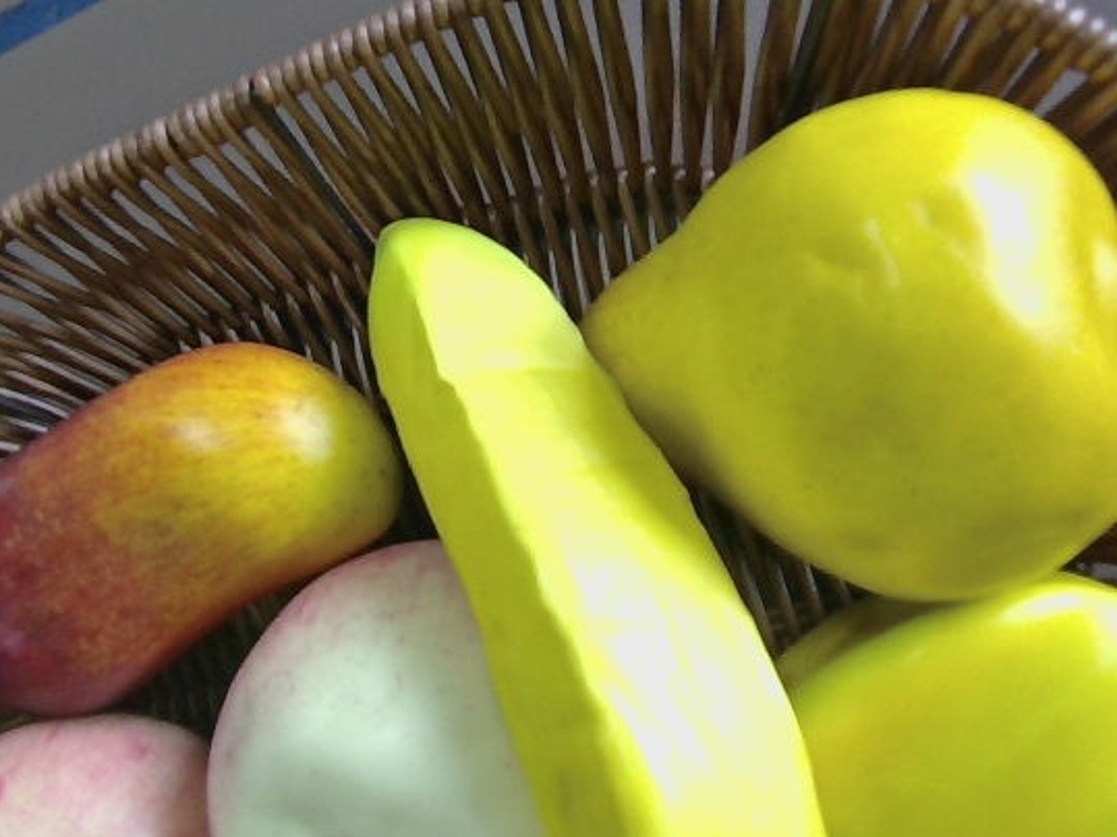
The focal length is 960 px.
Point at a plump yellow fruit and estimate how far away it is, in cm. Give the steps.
Pixel: (865, 349)
Edge pixels: (758, 147), (1064, 560)
Size in pixels = sqrt((1064 - 758)^2 + (560 - 147)^2) = 514 px
True size ≈ 7.2 cm
Distance from the camera = focal length * true size / size in pixels = 960 * 7.2 / 514 = 13.4 cm
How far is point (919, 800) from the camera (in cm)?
14.0
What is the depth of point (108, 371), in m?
0.233
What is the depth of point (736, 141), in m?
0.189
